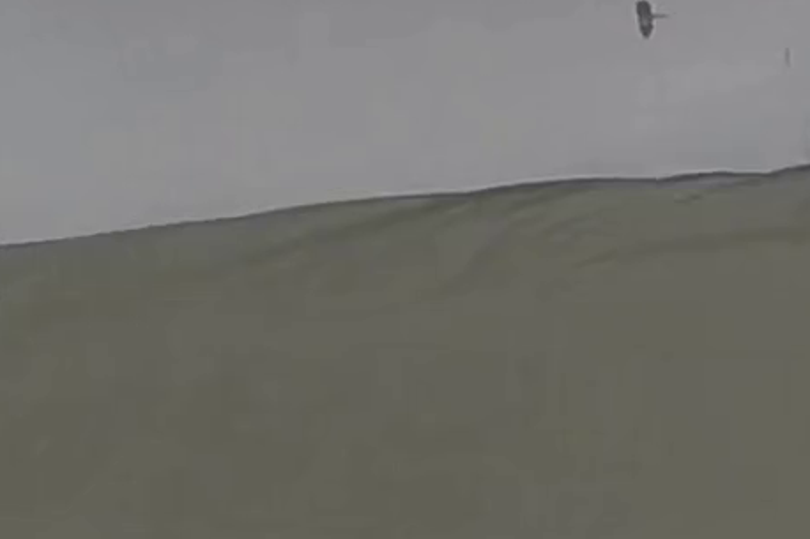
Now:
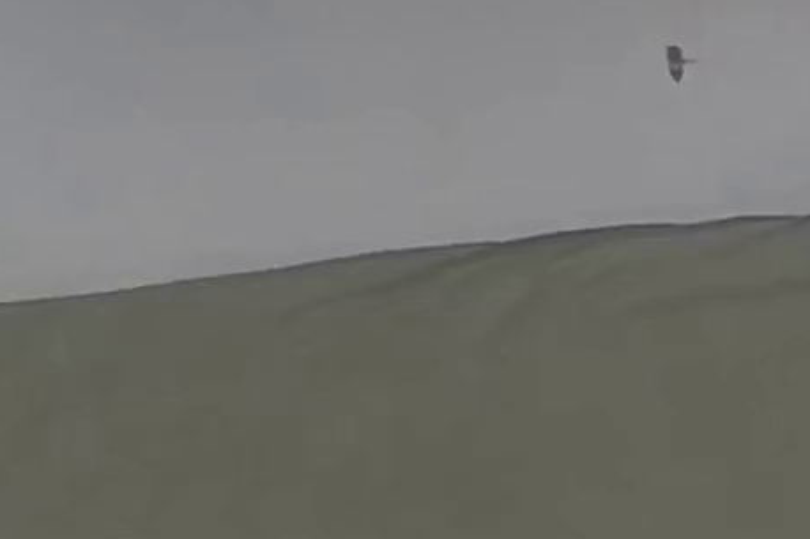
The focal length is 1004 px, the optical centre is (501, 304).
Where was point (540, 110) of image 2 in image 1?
[507, 63]
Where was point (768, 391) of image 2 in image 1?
[733, 339]
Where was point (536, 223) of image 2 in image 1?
[501, 177]
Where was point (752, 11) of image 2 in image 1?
out of view
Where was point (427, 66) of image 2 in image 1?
[395, 17]
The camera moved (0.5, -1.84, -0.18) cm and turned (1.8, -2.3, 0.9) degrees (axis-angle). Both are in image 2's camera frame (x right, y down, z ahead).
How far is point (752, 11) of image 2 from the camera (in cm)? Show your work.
In image 1: out of view, so can't triangulate
Depth by eye: about 113.8 cm
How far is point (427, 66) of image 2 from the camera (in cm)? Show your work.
In image 1: (395, 17)
Lens distortion: too large to triangulate
Depth by eye: about 118.0 cm
